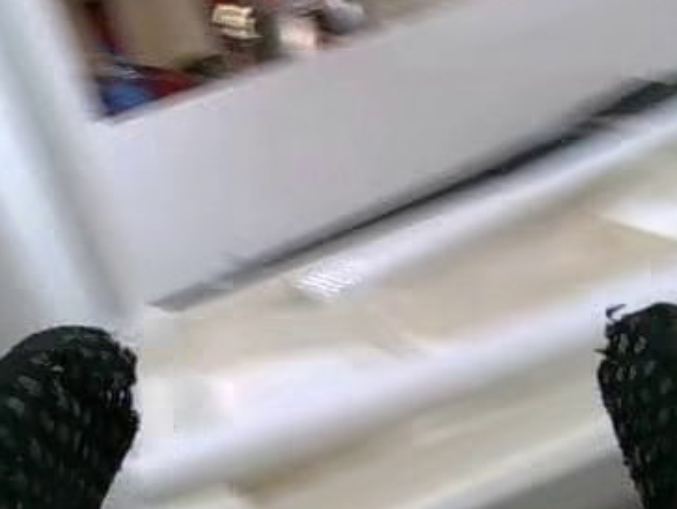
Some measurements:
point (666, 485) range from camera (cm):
8.4
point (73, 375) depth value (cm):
8.3
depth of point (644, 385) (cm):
9.0
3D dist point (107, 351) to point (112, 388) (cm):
0.5
